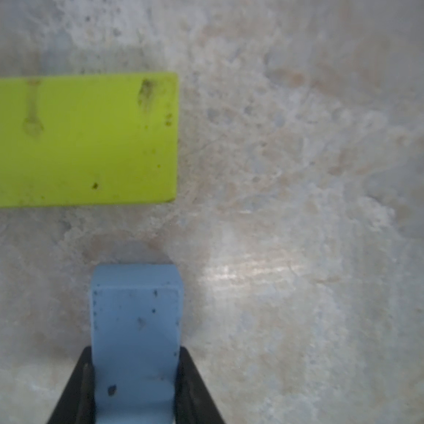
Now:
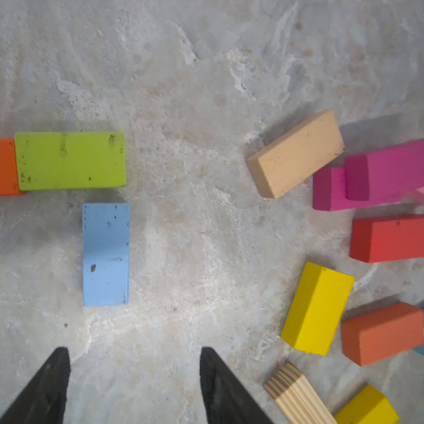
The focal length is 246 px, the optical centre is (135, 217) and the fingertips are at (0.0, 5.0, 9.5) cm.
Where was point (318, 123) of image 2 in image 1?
out of view
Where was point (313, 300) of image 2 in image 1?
out of view
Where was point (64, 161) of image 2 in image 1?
[38, 147]
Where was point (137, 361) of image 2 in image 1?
out of view
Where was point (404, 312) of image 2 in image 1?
out of view
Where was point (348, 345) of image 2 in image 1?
out of view
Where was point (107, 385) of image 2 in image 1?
out of view
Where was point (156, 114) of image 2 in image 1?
[253, 25]
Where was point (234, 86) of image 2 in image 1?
out of view
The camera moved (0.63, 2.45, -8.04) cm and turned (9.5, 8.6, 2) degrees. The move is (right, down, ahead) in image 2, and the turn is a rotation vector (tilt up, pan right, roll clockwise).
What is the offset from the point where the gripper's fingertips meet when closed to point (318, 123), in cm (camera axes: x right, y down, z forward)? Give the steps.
Match in image 1: out of view, so can't triangulate
Depth by eye ≈ 16.1 cm
Right of the camera ≈ 12.0 cm
Down from the camera ≈ -5.8 cm
Offset = (right, down, depth) - fingertips = (12.0, -5.8, 16.1) - (0.0, 5.0, 9.5) = (12.0, -10.8, 6.6) cm
Would the fingertips close on that exact spot? no
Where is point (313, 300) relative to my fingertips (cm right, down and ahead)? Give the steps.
Match in image 1: out of view, so can't triangulate
Depth by eye ≈ 17.8 cm
Right of the camera ≈ 13.0 cm
Down from the camera ≈ 5.6 cm
Offset = (right, down, depth) - fingertips = (13.0, 5.6, 17.8) - (0.0, 5.0, 9.5) = (13.0, 0.6, 8.3) cm
Would the fingertips close on that exact spot? no
